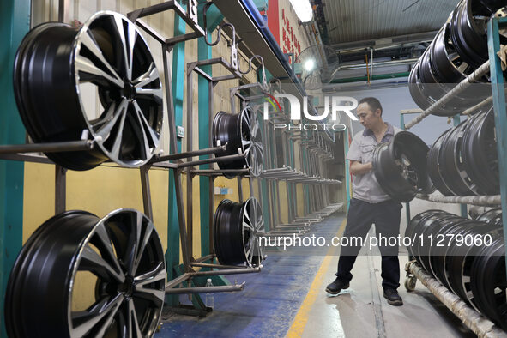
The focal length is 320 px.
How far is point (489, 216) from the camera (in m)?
2.891
